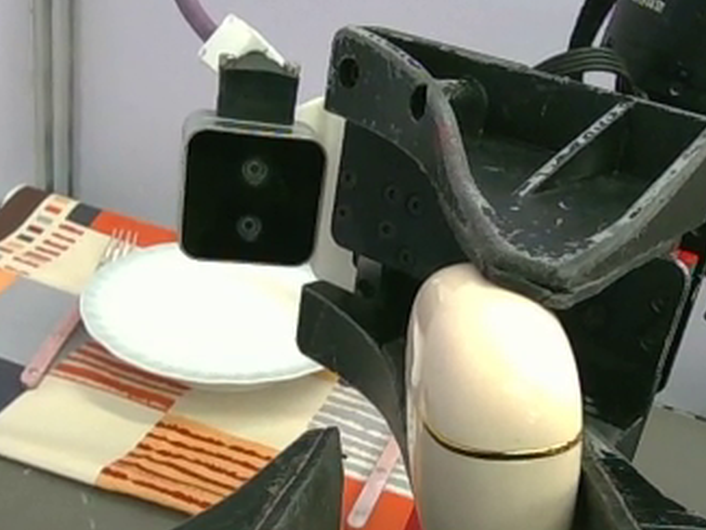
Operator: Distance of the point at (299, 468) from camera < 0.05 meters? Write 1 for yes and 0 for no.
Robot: 0
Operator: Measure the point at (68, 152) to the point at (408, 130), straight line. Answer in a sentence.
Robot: The vector from the point at (68, 152) to the point at (408, 130) has a length of 0.770 meters.
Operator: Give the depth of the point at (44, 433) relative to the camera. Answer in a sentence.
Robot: Seen from the camera, the point at (44, 433) lies at a depth of 0.559 meters.
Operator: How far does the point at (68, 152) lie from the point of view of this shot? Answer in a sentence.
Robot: In this image, the depth of the point at (68, 152) is roughly 0.900 meters.
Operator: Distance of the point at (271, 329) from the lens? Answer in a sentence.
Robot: From where the picture was taken, the point at (271, 329) is about 0.693 meters away.
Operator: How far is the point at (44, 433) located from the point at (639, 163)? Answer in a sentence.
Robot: Measured in 3D, the distance from the point at (44, 433) to the point at (639, 163) is 0.477 meters.
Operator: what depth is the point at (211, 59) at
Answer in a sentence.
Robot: The distance between the camera and the point at (211, 59) comes out to 0.277 meters.
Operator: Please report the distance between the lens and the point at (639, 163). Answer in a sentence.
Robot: The camera sees the point at (639, 163) at a depth of 0.182 meters.
